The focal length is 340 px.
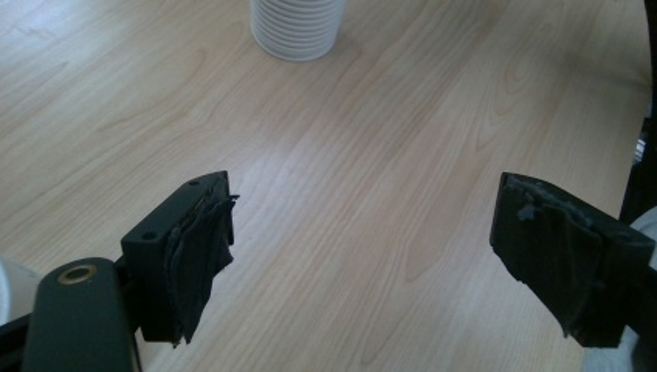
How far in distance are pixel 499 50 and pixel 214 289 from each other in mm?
331

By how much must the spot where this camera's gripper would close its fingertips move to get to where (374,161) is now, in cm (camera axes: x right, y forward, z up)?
(2.5, 13.7, 2.4)

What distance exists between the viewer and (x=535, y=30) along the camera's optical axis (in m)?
0.35

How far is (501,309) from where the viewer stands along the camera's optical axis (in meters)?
0.22

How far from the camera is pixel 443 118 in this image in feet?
0.92

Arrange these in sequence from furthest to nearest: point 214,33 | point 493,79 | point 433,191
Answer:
point 493,79 → point 214,33 → point 433,191

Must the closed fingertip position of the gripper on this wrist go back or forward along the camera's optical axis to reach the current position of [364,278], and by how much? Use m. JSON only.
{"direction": "forward", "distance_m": 0.102}

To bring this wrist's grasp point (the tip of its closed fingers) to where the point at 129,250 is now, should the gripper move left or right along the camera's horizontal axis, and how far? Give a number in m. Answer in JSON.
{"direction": "left", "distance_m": 0.048}

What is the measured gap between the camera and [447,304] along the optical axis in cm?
21.7

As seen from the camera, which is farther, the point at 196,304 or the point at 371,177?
the point at 371,177

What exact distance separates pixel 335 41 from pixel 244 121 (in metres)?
0.12

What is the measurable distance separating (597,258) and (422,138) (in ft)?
0.68

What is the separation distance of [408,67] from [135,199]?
0.24m

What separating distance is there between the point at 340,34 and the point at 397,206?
6.43 inches

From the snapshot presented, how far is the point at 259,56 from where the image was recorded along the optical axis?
10.63 inches

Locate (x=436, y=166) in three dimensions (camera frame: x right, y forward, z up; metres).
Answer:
(0.084, 0.258, 0.014)

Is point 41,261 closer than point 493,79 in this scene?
Yes

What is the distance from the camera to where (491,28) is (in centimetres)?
33.8

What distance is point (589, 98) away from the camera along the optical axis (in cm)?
32.4

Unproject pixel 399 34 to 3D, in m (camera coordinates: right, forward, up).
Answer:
(0.067, 0.309, 0.139)

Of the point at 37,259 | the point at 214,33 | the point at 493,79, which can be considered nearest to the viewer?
the point at 37,259

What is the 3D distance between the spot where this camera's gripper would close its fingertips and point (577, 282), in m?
0.06

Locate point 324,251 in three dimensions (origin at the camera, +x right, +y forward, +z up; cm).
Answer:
(-0.1, 21.6, -4.3)

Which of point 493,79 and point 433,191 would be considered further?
point 493,79

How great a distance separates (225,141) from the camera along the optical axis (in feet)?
0.77

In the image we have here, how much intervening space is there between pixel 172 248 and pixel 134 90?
0.22m

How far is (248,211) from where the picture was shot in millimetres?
218
